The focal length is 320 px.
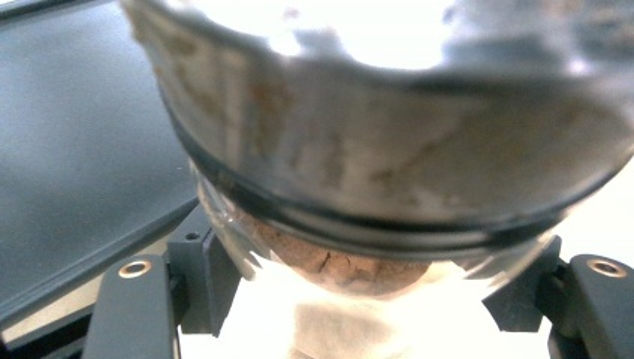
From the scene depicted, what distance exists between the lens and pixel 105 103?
0.700ft

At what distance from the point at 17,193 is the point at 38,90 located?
0.281 feet

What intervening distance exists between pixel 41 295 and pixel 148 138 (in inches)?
3.86

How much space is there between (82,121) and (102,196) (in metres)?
0.06

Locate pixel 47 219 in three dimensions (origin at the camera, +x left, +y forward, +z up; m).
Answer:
(0.140, 0.168, -0.021)

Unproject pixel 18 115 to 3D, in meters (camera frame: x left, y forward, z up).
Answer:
(0.190, 0.205, 0.040)

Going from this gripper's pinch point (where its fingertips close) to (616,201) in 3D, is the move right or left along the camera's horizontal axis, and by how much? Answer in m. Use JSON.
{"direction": "right", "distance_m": 0.166}

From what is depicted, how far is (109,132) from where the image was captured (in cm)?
19.9

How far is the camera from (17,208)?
0.17 metres

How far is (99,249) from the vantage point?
0.16 m

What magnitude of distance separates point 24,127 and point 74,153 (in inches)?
1.66

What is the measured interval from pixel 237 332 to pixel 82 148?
148 millimetres

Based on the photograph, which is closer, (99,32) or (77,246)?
(77,246)

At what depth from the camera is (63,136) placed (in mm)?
197

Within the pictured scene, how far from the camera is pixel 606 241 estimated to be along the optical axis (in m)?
0.17

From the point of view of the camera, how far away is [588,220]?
0.18 m

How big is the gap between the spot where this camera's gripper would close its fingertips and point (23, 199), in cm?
17.9

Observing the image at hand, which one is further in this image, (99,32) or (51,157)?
(99,32)

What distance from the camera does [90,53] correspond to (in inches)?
9.61

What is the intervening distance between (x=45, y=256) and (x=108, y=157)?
0.200 ft

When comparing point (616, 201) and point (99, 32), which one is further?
point (99, 32)

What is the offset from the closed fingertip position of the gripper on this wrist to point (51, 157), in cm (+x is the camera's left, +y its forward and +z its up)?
(16.5, 7.6, 1.9)

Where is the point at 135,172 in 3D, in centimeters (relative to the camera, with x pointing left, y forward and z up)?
(10.3, 18.5, 0.3)

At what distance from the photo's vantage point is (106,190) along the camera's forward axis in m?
0.18
